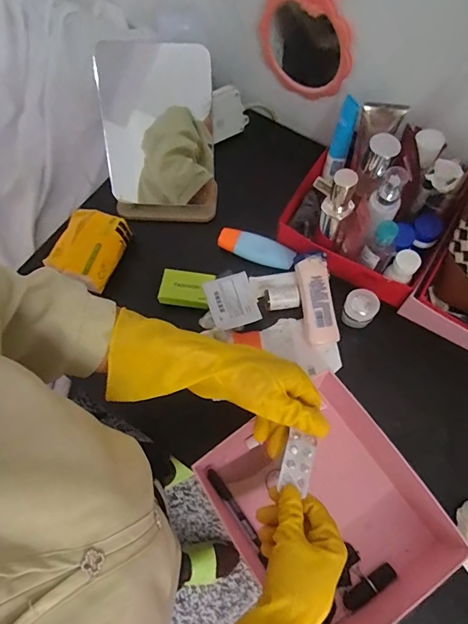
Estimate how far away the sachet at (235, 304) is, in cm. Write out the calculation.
Edges: (224, 277), (240, 328)
Actual size ≈ 8.2 cm
Apparent size = √((240 − 224)² + (328 − 277)²) = 53 px
Focal length ≈ 410 px
Distance = focal length × actual size ÷ apparent size = 410 × 8.2 ÷ 53 = 63.4 cm
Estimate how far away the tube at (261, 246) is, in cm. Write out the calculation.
Edges: (218, 236), (294, 262)
Actual size ≈ 13.0 cm
Apparent size = √((294 − 218)² + (262 − 236)²) = 80 px
Distance = focal length × actual size ÷ apparent size = 410 × 13.0 ÷ 80 = 66.6 cm
